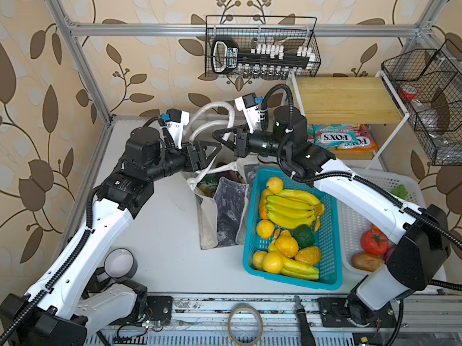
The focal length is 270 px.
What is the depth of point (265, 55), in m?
0.84
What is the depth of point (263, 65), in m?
0.87
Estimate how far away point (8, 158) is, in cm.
70.6
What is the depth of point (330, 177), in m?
0.54
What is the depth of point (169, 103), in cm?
119.7
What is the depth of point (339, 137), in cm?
88.0
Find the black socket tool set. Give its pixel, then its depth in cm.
(265, 61), 84.9 cm
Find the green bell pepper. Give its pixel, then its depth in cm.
(303, 233), 83.3 cm
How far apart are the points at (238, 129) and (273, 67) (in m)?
0.33
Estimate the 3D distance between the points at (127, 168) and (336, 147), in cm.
66.9
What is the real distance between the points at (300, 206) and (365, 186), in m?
0.43
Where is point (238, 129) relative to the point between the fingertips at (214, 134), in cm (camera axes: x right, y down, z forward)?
5.8, -0.8, -5.3
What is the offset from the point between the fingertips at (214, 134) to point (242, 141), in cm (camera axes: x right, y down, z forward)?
6.8, 2.0, -7.5
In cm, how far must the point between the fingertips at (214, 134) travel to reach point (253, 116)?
11.7
